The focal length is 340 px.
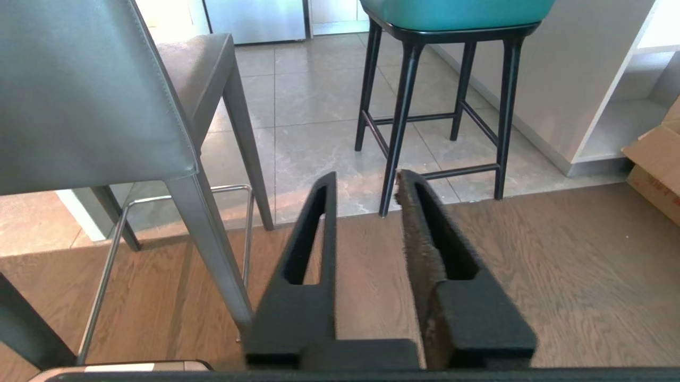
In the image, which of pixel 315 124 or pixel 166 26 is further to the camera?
pixel 166 26

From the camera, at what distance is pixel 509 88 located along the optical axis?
899mm

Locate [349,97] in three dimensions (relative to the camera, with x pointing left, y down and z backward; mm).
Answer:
(-33, -468, -1699)

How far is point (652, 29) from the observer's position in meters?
0.911

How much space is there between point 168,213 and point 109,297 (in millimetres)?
308

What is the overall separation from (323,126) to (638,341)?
1218 mm

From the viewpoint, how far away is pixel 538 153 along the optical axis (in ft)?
4.329

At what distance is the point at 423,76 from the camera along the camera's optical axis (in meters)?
1.879

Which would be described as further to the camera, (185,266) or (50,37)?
(185,266)

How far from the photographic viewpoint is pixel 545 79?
3.830ft

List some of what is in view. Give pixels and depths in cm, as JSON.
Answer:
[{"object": "grey stool", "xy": [79, 96], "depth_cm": 31.7}]

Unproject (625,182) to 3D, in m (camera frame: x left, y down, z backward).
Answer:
(-0.976, -0.034, -1.184)

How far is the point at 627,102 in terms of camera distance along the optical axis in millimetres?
1357

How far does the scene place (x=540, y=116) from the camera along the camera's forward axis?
3.981 feet

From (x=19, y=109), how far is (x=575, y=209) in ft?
4.274

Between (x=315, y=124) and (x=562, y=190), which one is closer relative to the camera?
(x=562, y=190)

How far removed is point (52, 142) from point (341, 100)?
1427 mm

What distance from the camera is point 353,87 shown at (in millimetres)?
1785
